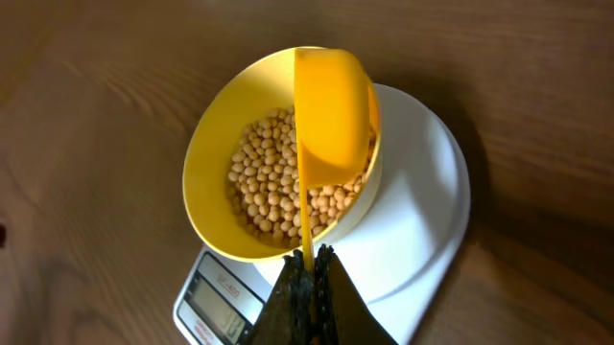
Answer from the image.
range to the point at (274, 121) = 200 mm
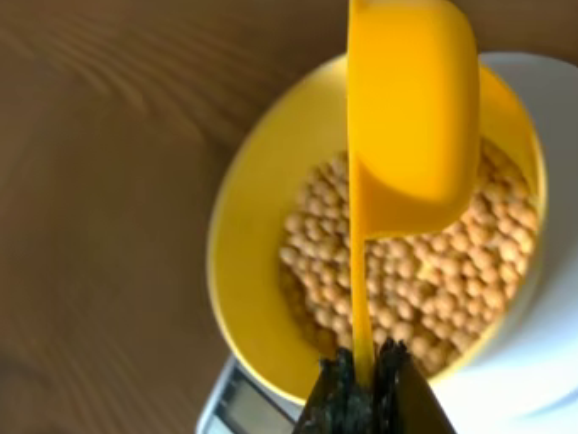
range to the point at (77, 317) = 379 mm
